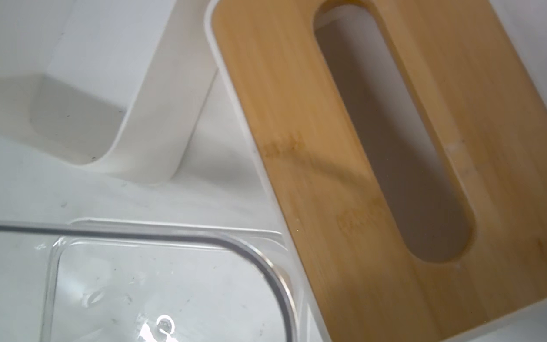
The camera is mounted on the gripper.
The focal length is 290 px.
Operator: From the camera's point of view, is point [39, 0] or point [339, 164] farther away? Reply in plain English.
Robot: Point [39, 0], it's more distant.
Operator: Identify the one closer to the camera: point [384, 14] or point [168, 306]. Reply in plain English.
Robot: Pretty sure it's point [384, 14].
Operator: I'd like to know which is nearer the camera: point [175, 77] or point [69, 303]. Reply in plain English.
Robot: Point [175, 77] is closest.
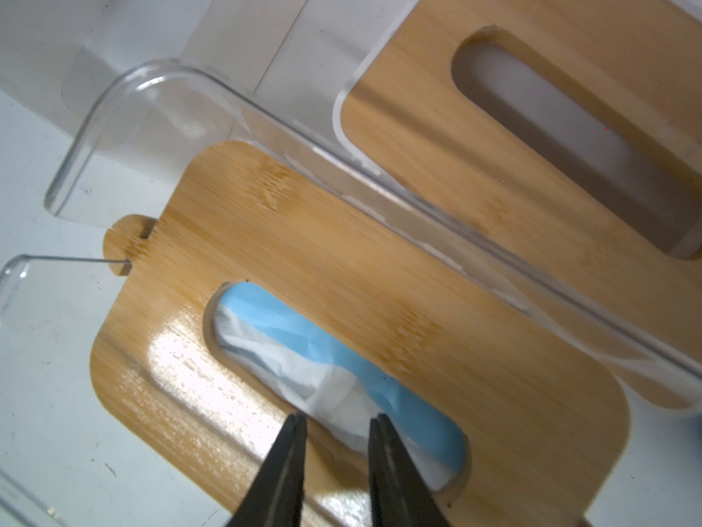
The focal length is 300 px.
Operator: From the camera's point of view, is point [442, 203] or point [515, 110] farther away? Reply in plain English.
Robot: Point [515, 110], it's more distant.
Operator: Identify the one closer to the camera: point [479, 127] or point [613, 496]. Reply in plain English.
Robot: Pretty sure it's point [479, 127].
Operator: I'd like to know which is nearer the camera: point [469, 334] or point [397, 70]. Reply in plain English.
Robot: Point [469, 334] is closest.
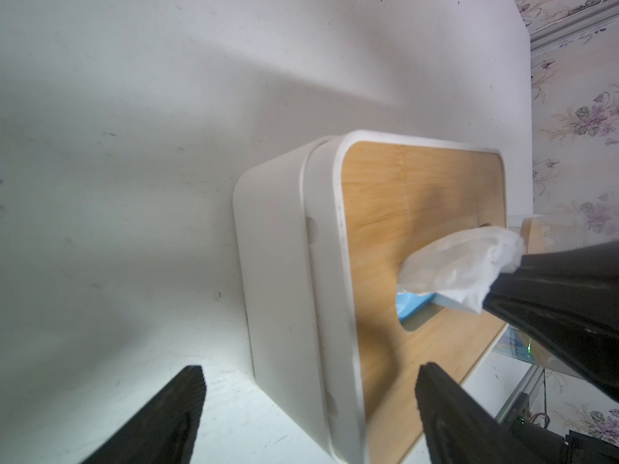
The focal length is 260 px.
Operator: From the camera's point of view, is point [472, 35] or point [244, 96] farther away? Reply in plain English.
Robot: Point [472, 35], it's more distant.
Operator: Identify the one closer to the camera: point [232, 19] or point [275, 268]. Reply in plain English.
Robot: Pretty sure it's point [275, 268].
Operator: I'd like to know which is nearer the camera: point [618, 218] or point [19, 448]. Reply in plain English.
Robot: Point [19, 448] is closest.
